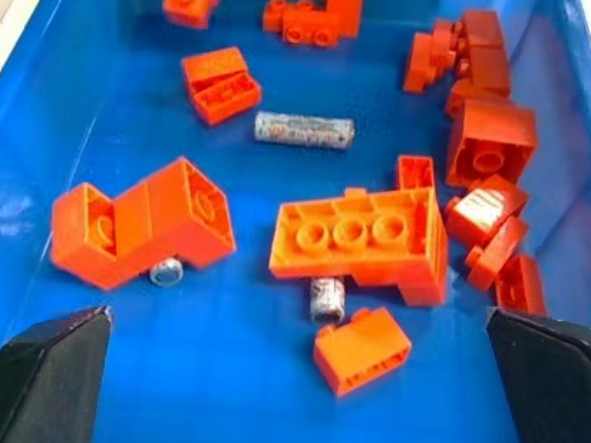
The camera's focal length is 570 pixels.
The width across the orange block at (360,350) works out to 0.9 in.
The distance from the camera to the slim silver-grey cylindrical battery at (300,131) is 10.2 in.
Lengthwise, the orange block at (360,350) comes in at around 1.3 in.
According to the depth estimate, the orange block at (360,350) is 7.8 in from the camera.
